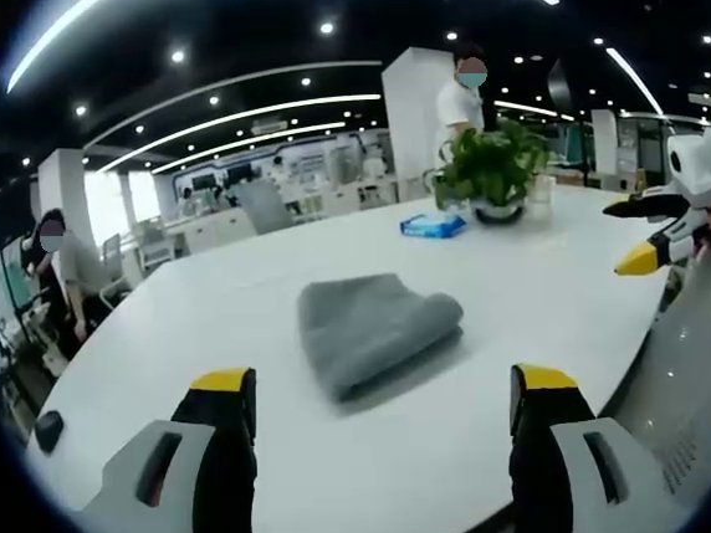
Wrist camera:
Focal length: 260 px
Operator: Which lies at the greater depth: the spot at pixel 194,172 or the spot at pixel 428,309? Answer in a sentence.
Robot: Comparing the spot at pixel 428,309 and the spot at pixel 194,172, the more distant object is the spot at pixel 194,172.
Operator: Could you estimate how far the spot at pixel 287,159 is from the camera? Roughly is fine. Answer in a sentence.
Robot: In this image, the depth of the spot at pixel 287,159 is roughly 5.4 metres.
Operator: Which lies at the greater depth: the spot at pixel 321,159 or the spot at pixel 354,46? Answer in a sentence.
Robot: Of the two, the spot at pixel 321,159 and the spot at pixel 354,46, the farther is the spot at pixel 321,159.
